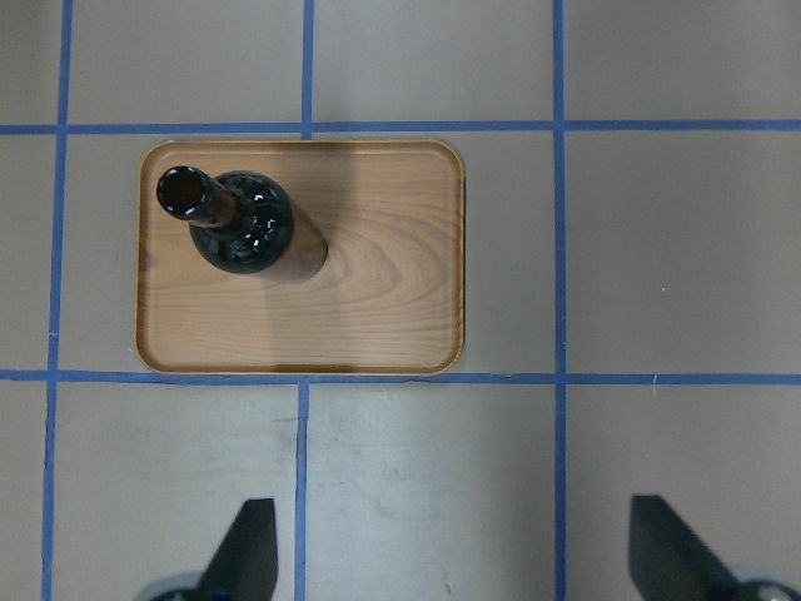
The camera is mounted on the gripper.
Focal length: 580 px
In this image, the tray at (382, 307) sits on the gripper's left.
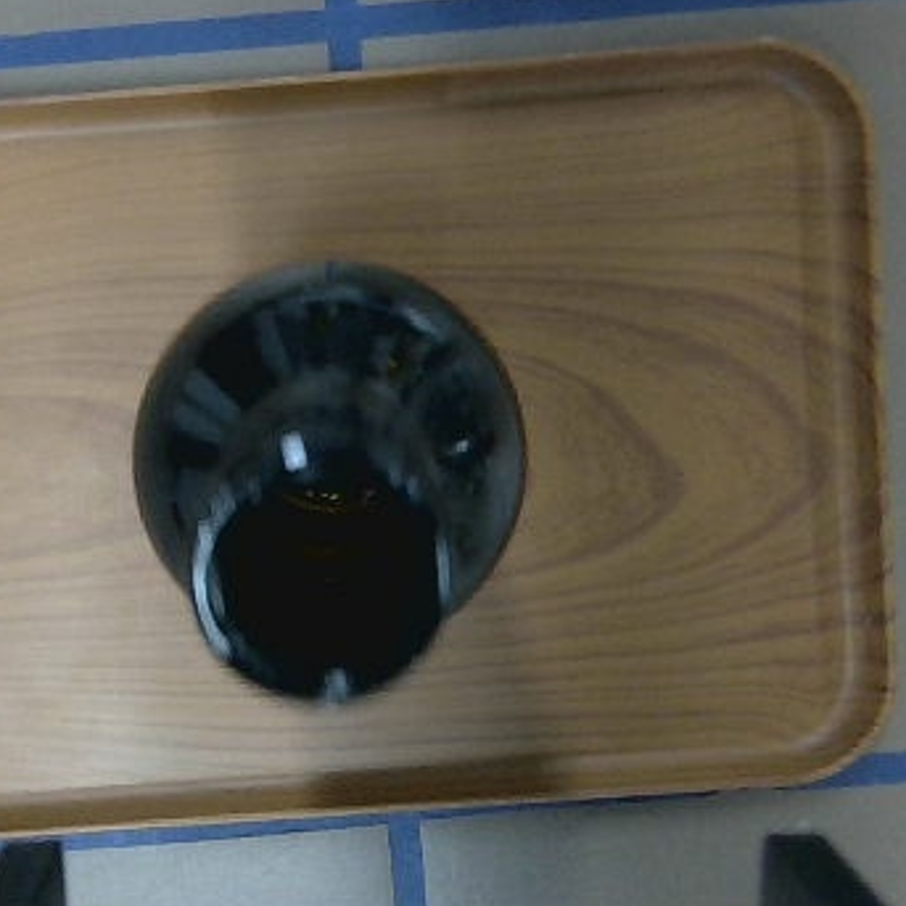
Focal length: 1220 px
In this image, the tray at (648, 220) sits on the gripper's right.
